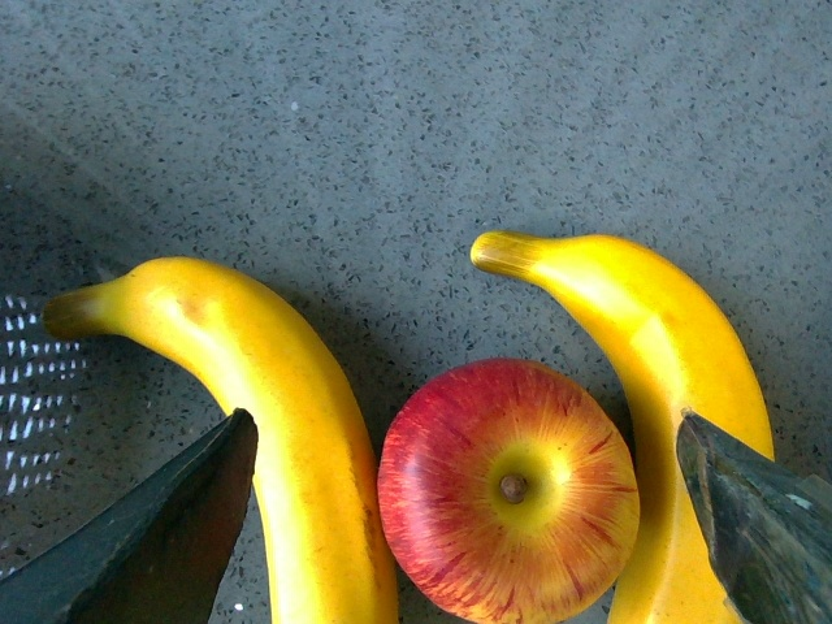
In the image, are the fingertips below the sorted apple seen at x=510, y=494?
no
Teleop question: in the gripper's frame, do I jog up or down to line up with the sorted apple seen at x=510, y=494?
down
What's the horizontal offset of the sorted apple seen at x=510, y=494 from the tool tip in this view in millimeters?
right: 15
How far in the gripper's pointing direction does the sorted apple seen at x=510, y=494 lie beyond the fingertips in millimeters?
13
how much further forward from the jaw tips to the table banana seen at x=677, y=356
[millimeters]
61
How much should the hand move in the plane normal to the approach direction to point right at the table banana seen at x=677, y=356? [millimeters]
right: 76, down: 25
